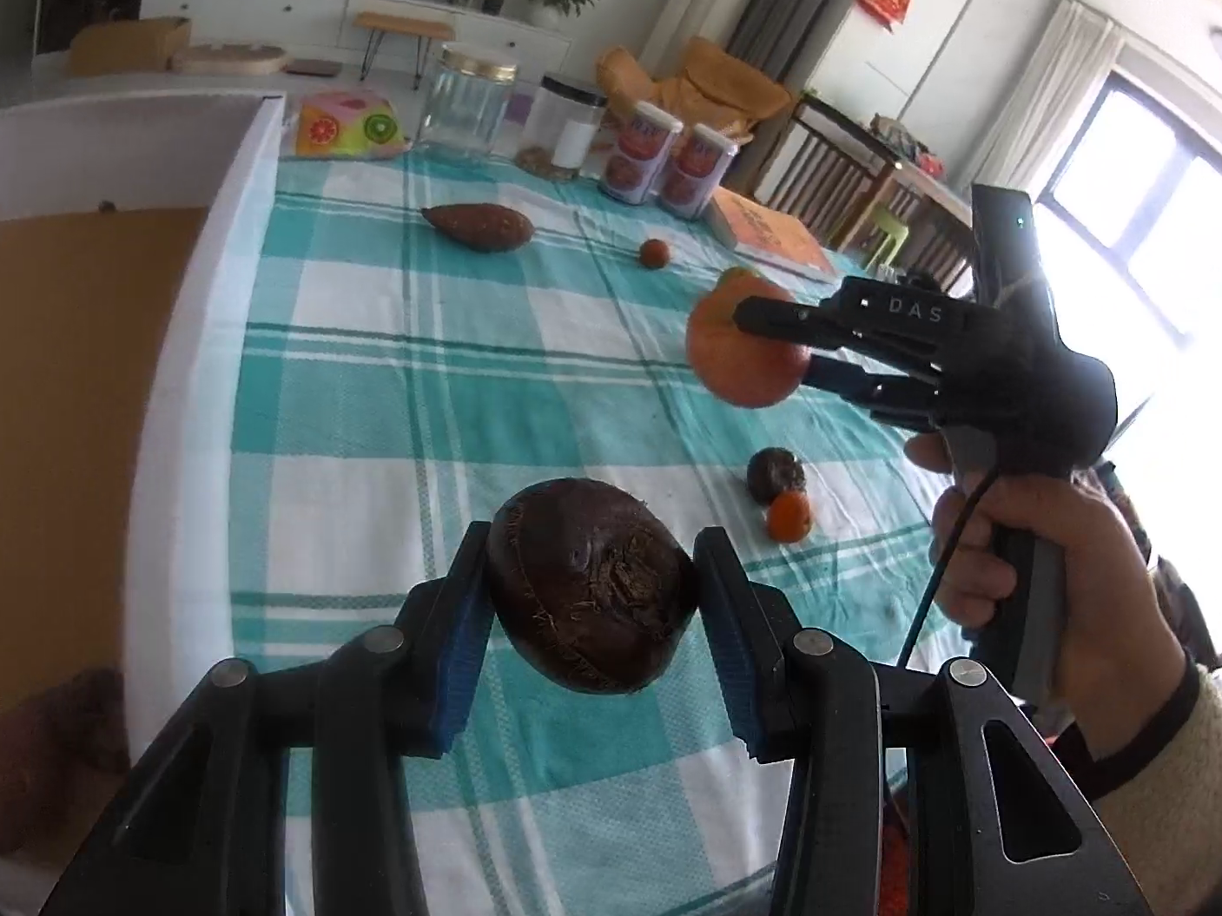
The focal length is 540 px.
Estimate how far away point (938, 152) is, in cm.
262.4
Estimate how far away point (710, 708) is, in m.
0.24
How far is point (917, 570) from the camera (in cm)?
37.5
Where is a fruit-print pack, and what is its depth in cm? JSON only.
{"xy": [350, 126], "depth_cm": 44.5}
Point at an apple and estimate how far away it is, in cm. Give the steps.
Pixel: (732, 356)
Opposite edges: (694, 307), (803, 377)
Size in the image = √((803 − 694)² + (377 − 307)²) = 130 px
Real size ≈ 6.7 cm
Depth = focal length × real size ÷ size in the image = 540 × 6.7 ÷ 130 = 27.8 cm
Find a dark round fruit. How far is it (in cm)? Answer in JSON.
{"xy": [776, 475], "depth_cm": 35.3}
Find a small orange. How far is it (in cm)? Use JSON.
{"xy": [789, 517], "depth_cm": 32.8}
